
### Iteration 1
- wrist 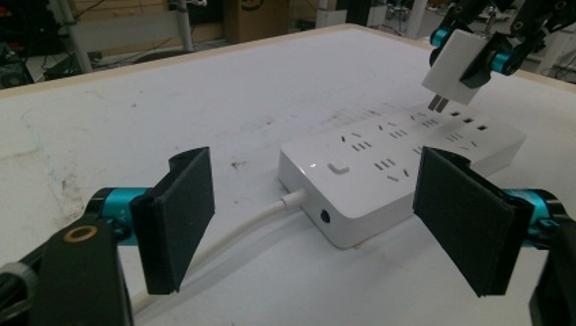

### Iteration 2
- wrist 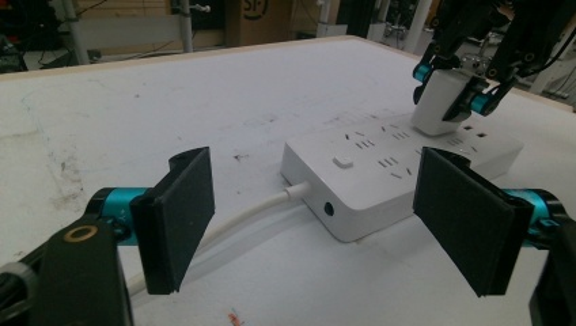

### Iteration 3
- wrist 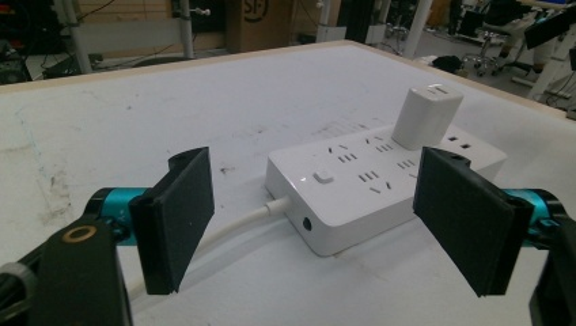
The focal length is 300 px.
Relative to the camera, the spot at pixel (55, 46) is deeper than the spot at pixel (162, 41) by 44.3cm.
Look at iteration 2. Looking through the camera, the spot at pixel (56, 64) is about 181.5cm away.
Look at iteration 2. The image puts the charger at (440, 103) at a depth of 24.2cm.
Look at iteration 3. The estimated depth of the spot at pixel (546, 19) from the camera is 31.7cm.
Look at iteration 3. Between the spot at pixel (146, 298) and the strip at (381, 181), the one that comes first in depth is the spot at pixel (146, 298).
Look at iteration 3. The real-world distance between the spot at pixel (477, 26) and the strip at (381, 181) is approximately 375.0cm.
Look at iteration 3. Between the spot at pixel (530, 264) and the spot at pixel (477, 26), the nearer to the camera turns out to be the spot at pixel (530, 264).
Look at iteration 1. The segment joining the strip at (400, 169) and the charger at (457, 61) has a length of 10.1cm.
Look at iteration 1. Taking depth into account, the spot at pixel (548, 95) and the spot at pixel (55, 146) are 60.5cm apart.
